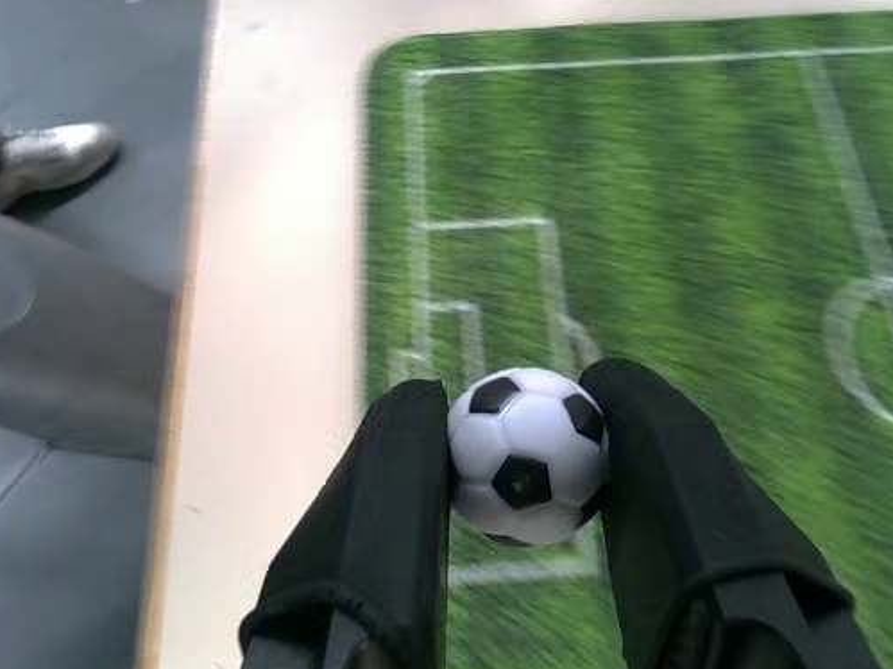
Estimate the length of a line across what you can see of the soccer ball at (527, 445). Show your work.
Physical size: about 2.1 cm
Edges: (527, 369), (527, 542)
Size in the image = 542 - 369 = 173 px
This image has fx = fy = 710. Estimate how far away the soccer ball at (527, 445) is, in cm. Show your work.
Depth = focal length * physical size / size in the image = 710 * 2.1 / 173 = 8.6 cm
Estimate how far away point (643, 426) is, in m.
0.08
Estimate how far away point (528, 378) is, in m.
0.09
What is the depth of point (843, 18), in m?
0.19
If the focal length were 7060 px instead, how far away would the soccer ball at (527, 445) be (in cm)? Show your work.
Depth = focal length * physical size / size in the image = 7060 * 2.1 / 173 = 85.7 cm
